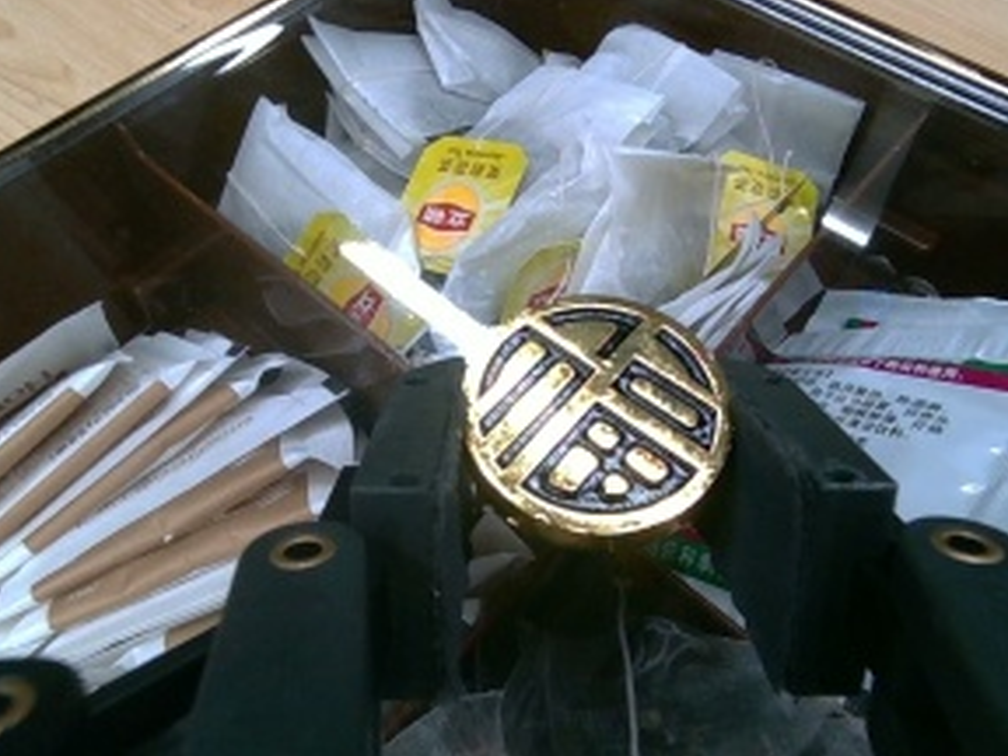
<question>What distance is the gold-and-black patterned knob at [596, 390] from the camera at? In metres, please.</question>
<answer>0.092</answer>
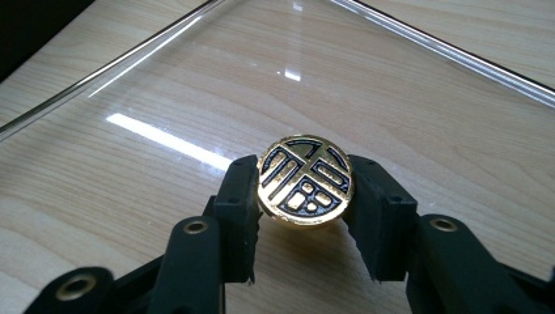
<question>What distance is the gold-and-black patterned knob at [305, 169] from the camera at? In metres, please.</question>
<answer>0.092</answer>
